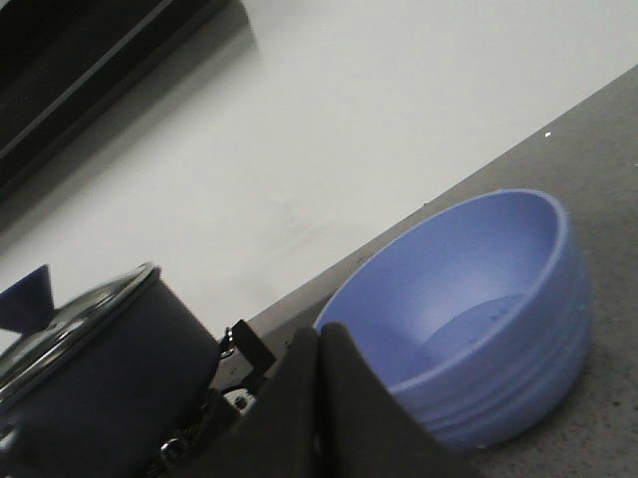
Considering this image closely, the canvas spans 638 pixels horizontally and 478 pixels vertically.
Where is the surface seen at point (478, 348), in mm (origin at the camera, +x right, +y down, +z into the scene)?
(60, 46, 188)

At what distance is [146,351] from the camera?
31.1cm

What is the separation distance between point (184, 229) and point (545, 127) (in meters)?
0.44

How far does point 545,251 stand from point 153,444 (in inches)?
10.13

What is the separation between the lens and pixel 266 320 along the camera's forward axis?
1.965 ft

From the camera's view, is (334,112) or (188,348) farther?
(334,112)

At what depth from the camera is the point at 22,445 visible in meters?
0.28

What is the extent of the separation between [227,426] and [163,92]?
37.8cm

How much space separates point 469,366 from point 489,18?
0.44m

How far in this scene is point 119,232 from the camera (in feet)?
2.03

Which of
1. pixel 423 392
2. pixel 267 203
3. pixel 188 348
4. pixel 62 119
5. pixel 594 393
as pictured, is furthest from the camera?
pixel 267 203

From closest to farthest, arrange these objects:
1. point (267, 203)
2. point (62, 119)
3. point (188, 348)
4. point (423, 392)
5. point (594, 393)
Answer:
1. point (423, 392)
2. point (594, 393)
3. point (188, 348)
4. point (62, 119)
5. point (267, 203)

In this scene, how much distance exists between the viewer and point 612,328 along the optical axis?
244mm

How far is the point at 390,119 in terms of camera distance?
55.0 cm

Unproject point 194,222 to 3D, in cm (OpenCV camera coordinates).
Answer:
(-15.9, -0.7, 60.7)

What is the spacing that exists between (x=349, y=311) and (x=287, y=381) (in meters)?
0.23

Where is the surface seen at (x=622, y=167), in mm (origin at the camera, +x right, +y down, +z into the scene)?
(224, -45, 368)

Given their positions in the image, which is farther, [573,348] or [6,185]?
[6,185]

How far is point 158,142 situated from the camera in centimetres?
57.9

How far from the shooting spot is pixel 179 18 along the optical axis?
0.47 metres

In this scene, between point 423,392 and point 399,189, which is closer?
point 423,392

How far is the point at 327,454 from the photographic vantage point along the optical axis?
0.278ft

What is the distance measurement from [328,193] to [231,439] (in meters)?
0.52
